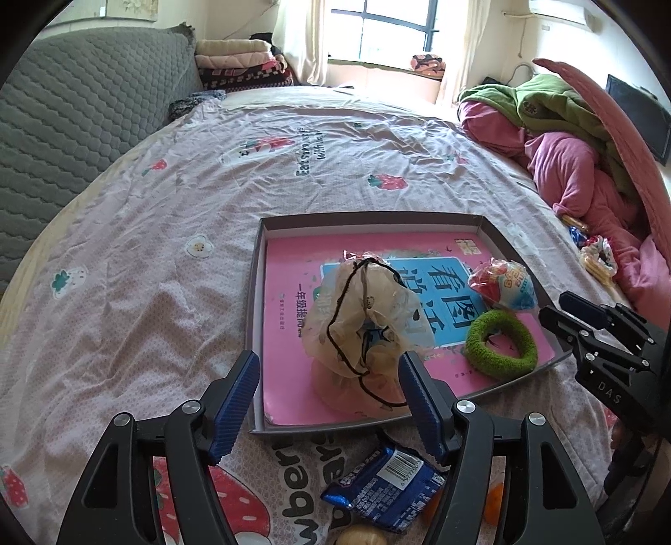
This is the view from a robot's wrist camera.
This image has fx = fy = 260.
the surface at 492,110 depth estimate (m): 0.642
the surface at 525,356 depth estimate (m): 0.180
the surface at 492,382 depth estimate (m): 0.183
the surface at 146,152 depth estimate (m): 0.460
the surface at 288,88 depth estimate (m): 1.176
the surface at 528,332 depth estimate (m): 0.195
